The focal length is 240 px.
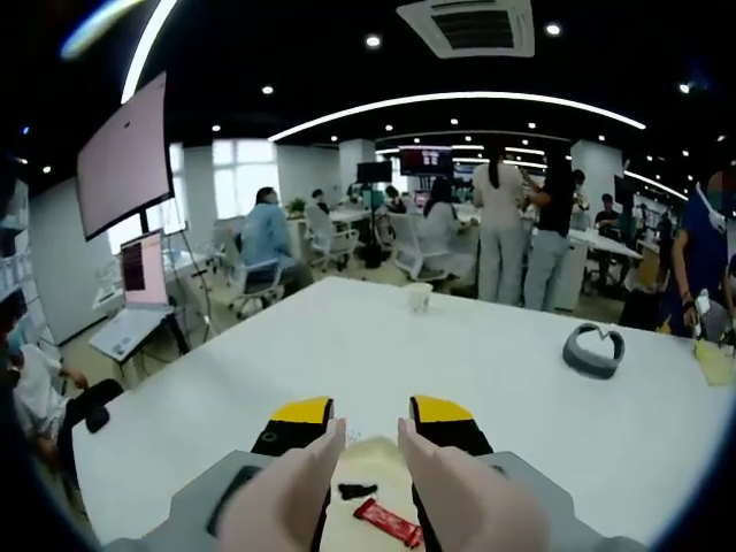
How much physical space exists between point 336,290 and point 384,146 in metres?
6.033

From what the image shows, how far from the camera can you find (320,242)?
2.739 meters

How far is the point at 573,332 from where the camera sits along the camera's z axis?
17.04 inches

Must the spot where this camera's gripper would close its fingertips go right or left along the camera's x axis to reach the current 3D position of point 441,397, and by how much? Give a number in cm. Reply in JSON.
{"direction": "right", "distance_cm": 11.7}

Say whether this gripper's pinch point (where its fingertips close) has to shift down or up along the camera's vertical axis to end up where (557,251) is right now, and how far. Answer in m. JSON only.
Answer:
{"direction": "up", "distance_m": 0.279}

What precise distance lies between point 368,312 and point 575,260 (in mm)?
2251

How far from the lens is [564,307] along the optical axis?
1.960 meters

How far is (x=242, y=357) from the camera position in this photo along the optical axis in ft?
1.753

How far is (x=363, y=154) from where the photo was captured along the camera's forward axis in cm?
546.2

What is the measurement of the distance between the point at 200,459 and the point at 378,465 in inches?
11.95

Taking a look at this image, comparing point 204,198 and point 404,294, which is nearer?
point 404,294

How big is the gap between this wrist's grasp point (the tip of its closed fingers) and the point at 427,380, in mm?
366

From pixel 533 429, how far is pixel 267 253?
1934 millimetres

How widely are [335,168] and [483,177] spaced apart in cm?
570.1

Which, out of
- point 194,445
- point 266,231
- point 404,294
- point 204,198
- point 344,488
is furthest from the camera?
point 204,198

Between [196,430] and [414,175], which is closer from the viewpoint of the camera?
[196,430]

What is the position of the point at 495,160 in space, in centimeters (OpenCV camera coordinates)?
(85.6, -86.7, 138.1)

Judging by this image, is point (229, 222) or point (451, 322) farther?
point (229, 222)

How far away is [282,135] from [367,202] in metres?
2.642

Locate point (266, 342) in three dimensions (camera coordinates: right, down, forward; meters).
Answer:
(-0.285, 0.154, 0.599)

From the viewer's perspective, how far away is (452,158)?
2.355 meters

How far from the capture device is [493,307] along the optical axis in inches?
27.80

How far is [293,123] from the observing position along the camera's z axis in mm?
3878

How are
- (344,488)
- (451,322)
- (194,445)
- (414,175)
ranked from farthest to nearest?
(414,175) > (451,322) > (194,445) > (344,488)

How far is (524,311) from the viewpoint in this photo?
668 millimetres

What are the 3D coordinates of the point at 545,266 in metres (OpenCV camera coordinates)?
(1.182, -0.126, 1.353)

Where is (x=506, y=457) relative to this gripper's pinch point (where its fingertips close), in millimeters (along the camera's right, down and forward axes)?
(31, -1, -74)
